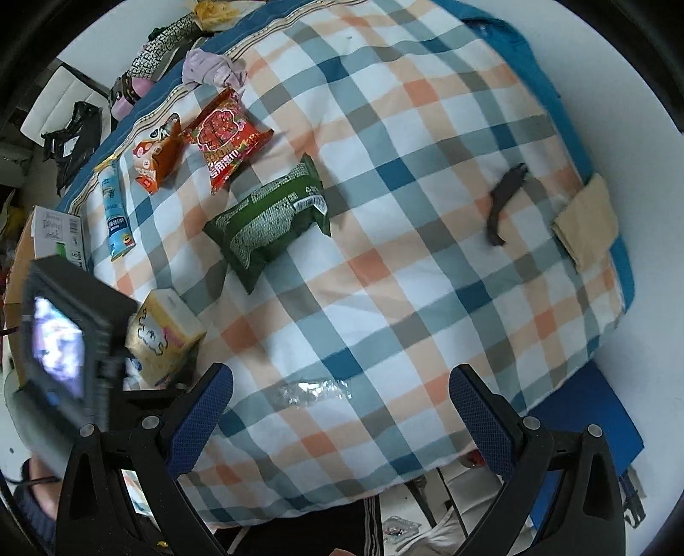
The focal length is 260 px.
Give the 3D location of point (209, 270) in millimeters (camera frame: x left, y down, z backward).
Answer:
(128, -20, -236)

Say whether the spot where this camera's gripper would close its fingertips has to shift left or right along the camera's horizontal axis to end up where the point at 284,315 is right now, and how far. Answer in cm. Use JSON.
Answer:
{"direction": "left", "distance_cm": 5.2}

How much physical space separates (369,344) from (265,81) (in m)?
0.302

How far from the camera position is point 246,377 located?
9.49 inches

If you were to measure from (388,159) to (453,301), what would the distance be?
0.490 feet

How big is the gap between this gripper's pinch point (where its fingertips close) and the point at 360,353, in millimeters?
114

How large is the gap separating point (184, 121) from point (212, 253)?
19.2cm

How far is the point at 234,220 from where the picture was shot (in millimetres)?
203

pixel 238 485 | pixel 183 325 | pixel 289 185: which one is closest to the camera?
pixel 289 185

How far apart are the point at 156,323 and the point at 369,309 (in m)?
0.206

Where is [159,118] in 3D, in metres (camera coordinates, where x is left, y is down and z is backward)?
(0.253, -0.240, -0.244)

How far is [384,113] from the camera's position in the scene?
220mm

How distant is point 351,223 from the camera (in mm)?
237

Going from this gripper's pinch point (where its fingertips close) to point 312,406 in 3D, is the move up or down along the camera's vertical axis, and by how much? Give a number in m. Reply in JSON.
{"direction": "down", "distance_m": 0.078}

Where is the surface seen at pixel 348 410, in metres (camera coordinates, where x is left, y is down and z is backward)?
(-0.008, 0.120, -0.243)

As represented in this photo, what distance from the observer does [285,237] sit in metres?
0.217

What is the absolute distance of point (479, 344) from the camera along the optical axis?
0.760 ft

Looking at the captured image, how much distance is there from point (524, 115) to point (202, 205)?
1.236ft

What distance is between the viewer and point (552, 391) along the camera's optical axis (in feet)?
0.743

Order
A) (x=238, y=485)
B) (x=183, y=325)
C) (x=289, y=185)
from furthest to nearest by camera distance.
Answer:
(x=238, y=485) → (x=183, y=325) → (x=289, y=185)

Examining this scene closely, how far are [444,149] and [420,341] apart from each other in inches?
7.62

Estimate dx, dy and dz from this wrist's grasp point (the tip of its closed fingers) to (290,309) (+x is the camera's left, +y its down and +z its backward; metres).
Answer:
(0.046, -0.019, -0.108)

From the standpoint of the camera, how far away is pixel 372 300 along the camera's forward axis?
23.8 centimetres

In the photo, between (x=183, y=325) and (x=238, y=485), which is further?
(x=238, y=485)

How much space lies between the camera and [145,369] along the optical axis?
8.42 inches

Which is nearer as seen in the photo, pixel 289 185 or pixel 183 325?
pixel 289 185
